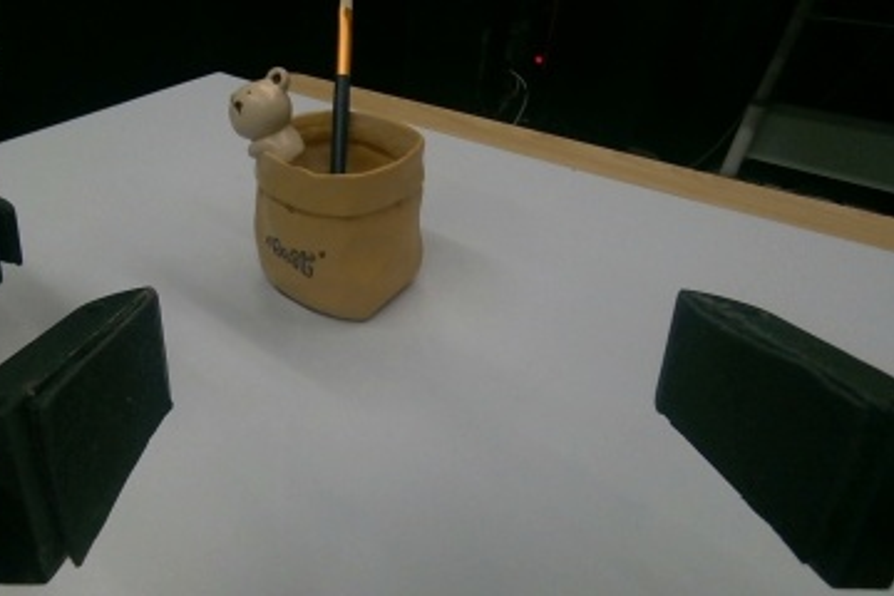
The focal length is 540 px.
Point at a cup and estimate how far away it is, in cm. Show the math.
Position in the image: (341, 237)
Edge pixels: (257, 214), (418, 214)
Apparent size = 418 - 257 = 161 px
Actual size ≈ 7.5 cm
Distance = focal length · actual size / apparent size = 540 · 7.5 / 161 = 25.2 cm
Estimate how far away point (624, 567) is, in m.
0.167
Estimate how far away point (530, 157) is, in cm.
42.7
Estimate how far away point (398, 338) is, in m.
0.251
